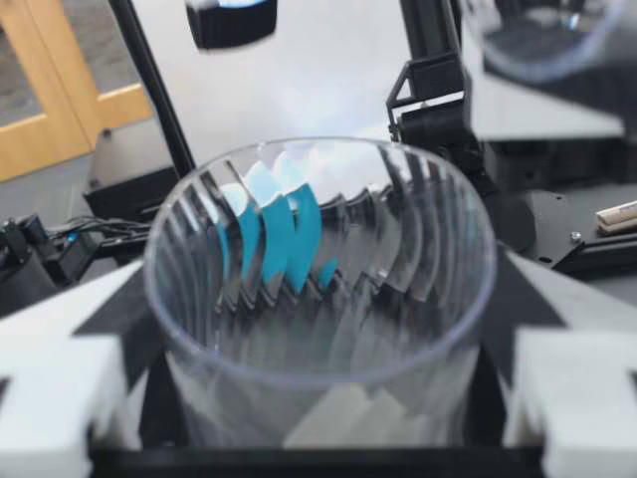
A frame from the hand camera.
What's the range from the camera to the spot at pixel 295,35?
~82.0cm

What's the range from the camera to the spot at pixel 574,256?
~59.0cm

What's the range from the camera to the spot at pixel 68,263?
~76.7cm

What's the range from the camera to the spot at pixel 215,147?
~82.8cm

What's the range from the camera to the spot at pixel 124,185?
~220.0cm

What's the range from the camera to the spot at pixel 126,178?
~223.9cm

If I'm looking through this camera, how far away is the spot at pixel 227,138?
~85.1cm

